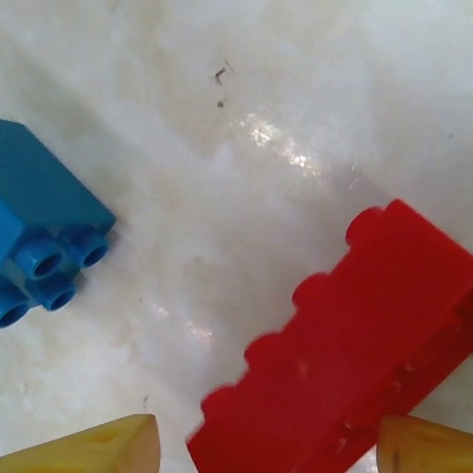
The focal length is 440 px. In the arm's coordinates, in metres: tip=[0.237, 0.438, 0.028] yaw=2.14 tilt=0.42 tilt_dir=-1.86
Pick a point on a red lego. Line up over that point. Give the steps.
Red lego: at (355, 355)
Going straight down, the gripper lands at: (269, 436)
Offset right in the picture ≈ 0.018 m
Offset up in the picture ≈ 0.025 m
Picture right, in the arm's axes = (cos(yaw), sin(yaw)) = (cos(2.14), sin(2.14)) = (-0.539, 0.842)
Picture up, in the arm's axes = (-sin(yaw), cos(yaw)) = (-0.842, -0.539)
Move = offset right × picture right + offset up × picture up = 0.018 × (-0.539, 0.842) + 0.025 × (-0.842, -0.539) = (-0.031, 0.002) m
New position = tip + move = (0.237, 0.438) + (-0.031, 0.002) = (0.206, 0.440) m
Distance to move = √((-0.031)² + 0.002²) = 0.031 m
Lined up to begin with (within 0.02 m)? 0.031 ≥ 0.02, so no
